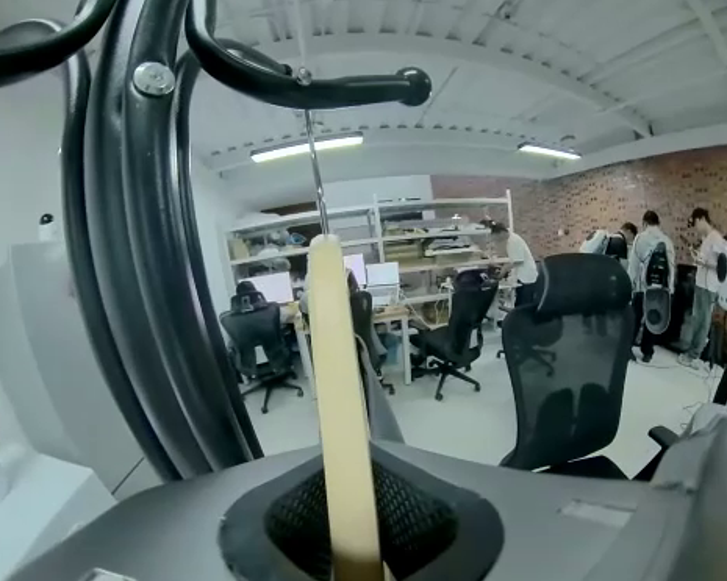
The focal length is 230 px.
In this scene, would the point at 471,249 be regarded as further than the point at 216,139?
Yes

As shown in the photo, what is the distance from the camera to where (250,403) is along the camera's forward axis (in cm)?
197.7

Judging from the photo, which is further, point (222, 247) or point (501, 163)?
point (501, 163)

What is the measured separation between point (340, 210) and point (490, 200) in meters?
2.00

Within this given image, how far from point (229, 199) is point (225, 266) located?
1143mm

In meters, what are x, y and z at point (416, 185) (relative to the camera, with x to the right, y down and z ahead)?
(0.944, -1.860, 4.002)

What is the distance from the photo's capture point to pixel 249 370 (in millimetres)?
1826

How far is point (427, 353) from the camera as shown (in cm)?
199.8

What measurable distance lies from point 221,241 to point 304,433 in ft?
8.01

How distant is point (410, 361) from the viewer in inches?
91.61

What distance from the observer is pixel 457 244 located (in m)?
3.09

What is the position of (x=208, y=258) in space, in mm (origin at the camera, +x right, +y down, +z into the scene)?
(-1716, -393, 2318)

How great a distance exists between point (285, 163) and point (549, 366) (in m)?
3.60

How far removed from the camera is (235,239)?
9.077 feet

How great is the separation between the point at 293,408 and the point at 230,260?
1984 millimetres

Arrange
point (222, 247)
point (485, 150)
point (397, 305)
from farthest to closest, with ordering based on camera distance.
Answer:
point (485, 150), point (222, 247), point (397, 305)

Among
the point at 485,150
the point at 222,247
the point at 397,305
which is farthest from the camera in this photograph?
the point at 485,150

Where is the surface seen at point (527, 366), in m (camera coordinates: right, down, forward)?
(0.473, 0.205, 0.586)

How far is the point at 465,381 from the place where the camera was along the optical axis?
81.26 inches

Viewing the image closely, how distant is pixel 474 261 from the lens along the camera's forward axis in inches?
114.48

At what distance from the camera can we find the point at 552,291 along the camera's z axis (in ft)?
1.86

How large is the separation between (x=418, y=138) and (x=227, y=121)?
2283 mm
